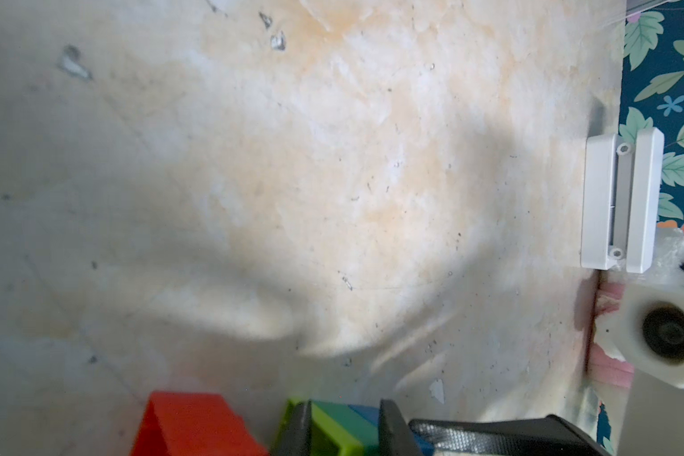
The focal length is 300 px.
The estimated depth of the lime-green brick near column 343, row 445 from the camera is 8.6 cm.
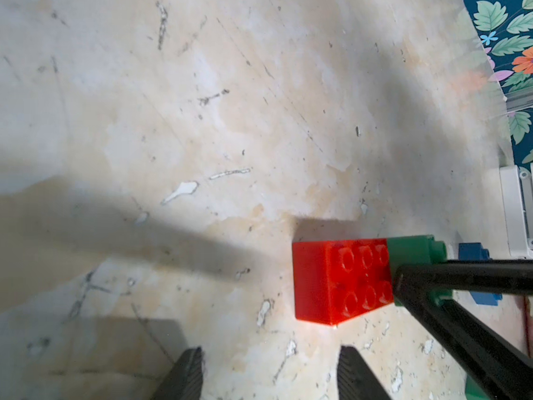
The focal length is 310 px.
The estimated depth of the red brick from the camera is 12.8 cm.
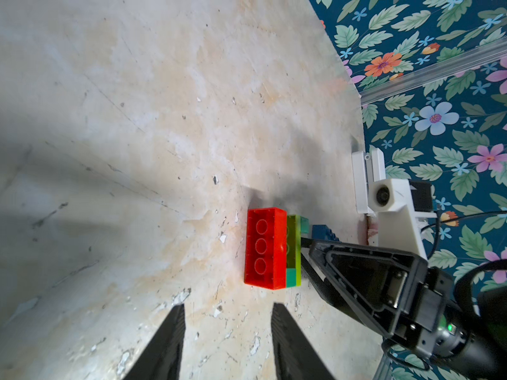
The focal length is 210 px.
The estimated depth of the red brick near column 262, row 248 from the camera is 18.6 cm.
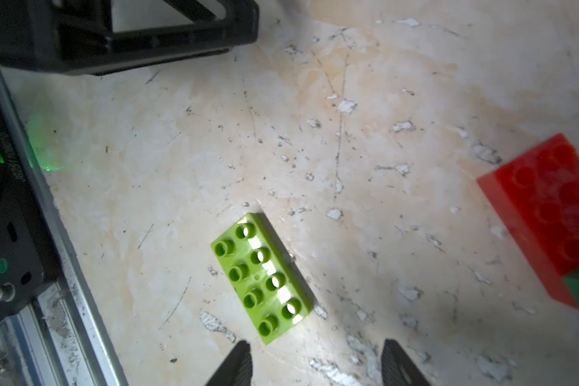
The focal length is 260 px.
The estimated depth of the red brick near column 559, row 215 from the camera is 10.5 cm.
